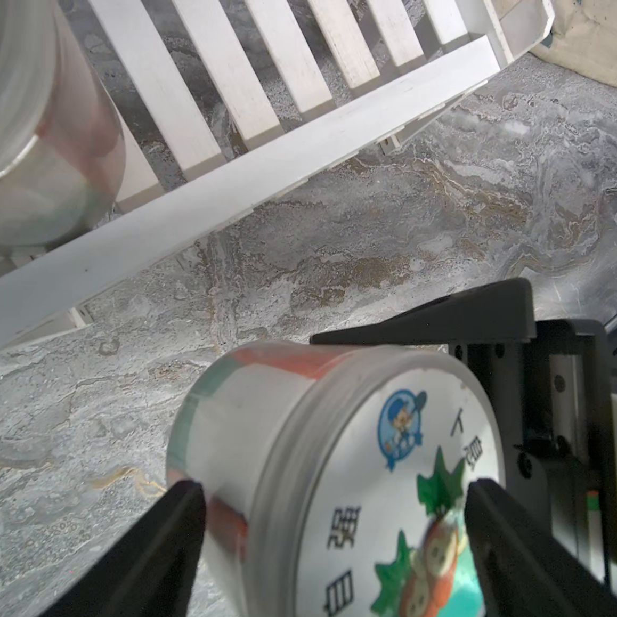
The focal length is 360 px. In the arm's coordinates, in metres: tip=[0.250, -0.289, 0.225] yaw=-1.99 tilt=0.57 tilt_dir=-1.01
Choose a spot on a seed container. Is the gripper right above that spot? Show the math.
Seed container: pixel (365, 476)
Going straight down, the gripper lands at: (337, 502)
Offset right in the image ≈ 0.003 m
Offset up in the image ≈ 0.011 m
Image right, in the arm's axes = (cos(yaw), sin(yaw)) = (cos(-1.99), sin(-1.99)) = (-0.407, -0.913)
Image up, in the arm's axes = (-sin(yaw), cos(yaw)) = (0.913, -0.407)
Move = offset right × image right + offset up × image up = 0.003 × (-0.407, -0.913) + 0.011 × (0.913, -0.407) = (0.009, -0.007) m
Goal = tip + move = (0.250, -0.289) + (0.009, -0.007) = (0.259, -0.296) m
Length of the move = √(0.009² + (-0.007)²) = 0.011 m
Lined up (within 0.02 m)? 0.011 < 0.02, so yes
